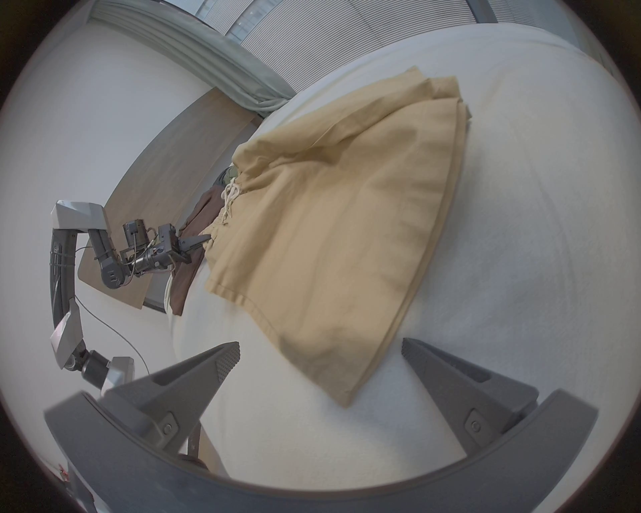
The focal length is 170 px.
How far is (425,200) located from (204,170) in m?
1.125

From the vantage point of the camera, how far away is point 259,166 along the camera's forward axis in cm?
25.8

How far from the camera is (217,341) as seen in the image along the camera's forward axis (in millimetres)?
181

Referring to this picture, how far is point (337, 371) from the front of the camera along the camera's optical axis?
0.085m

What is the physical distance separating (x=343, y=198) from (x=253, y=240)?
102mm

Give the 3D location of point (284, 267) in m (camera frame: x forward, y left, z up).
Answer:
(0.154, 0.032, -0.009)

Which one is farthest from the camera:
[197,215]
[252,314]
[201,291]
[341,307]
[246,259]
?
[197,215]

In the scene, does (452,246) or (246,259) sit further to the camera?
(246,259)

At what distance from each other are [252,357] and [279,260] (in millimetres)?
92

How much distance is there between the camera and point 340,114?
4.77 inches

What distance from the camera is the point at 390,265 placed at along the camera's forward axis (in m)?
0.093

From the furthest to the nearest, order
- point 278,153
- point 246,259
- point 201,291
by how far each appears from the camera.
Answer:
point 201,291 > point 278,153 > point 246,259

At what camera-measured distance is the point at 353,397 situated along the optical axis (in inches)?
2.91

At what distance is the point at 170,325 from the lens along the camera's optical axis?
17.30 inches

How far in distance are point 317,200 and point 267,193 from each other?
0.060 metres

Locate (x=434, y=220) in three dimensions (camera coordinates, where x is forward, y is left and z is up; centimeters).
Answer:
(8.3, -6.3, 2.0)

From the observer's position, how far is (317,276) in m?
0.124

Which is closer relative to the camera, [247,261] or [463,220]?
[463,220]

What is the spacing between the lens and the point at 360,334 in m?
0.087

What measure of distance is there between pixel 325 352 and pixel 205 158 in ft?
3.831

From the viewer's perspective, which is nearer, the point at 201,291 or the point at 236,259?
the point at 236,259

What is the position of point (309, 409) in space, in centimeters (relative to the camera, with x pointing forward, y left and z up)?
(8.3, 0.6, -9.1)

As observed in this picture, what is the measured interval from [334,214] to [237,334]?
15.1cm
